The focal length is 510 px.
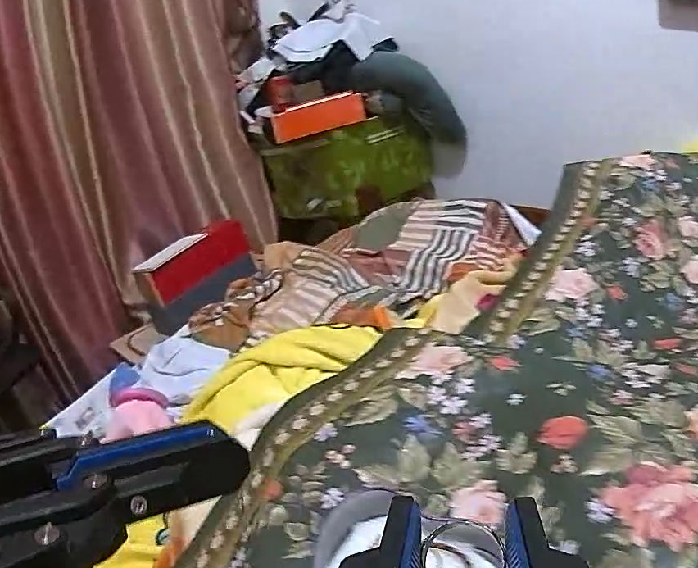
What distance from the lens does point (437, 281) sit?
3.212ft

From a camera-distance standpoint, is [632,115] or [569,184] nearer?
[569,184]

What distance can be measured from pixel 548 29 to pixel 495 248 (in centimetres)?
83.4

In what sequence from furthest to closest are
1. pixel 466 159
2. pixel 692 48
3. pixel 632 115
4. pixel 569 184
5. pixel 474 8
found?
pixel 466 159 → pixel 474 8 → pixel 632 115 → pixel 692 48 → pixel 569 184

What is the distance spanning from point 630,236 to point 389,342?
1.120ft

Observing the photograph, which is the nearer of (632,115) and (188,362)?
(188,362)

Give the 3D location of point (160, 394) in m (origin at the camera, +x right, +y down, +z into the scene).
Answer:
(-0.278, 0.145, 0.689)

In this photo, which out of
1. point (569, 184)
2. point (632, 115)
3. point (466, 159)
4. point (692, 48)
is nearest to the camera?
point (569, 184)

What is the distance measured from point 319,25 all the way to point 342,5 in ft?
0.348

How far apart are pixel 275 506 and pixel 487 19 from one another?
1603 mm

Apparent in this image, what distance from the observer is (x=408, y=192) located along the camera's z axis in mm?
1810

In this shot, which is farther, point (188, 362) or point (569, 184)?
point (188, 362)

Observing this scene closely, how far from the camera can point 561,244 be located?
0.589 m

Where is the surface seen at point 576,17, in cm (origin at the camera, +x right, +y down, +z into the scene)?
(60.3, -82.6, 124.6)

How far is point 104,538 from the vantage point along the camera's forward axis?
102 mm

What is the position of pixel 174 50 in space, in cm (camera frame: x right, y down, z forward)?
(-66.5, -86.8, 164.0)

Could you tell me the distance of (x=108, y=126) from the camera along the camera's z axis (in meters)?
1.586

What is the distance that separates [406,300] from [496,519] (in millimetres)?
663

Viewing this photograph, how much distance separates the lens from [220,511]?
34.8cm

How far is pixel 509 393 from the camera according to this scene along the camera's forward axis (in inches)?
12.98

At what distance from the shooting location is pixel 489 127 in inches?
64.72

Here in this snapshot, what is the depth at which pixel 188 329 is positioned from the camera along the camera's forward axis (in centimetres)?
90.4

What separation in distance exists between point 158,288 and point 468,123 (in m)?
1.159
